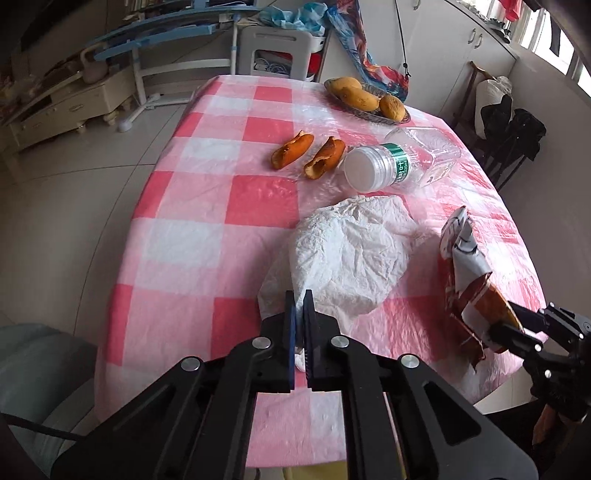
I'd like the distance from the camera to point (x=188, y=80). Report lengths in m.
Approx. 1.039 metres.
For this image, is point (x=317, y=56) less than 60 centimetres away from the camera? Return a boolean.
False
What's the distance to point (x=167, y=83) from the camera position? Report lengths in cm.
Approx. 102.4 centimetres.
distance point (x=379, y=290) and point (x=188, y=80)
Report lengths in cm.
Approx. 152.9 centimetres.
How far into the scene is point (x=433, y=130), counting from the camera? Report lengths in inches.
Approx. 8.2 inches.
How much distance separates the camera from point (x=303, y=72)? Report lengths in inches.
Approx. 33.2 inches.
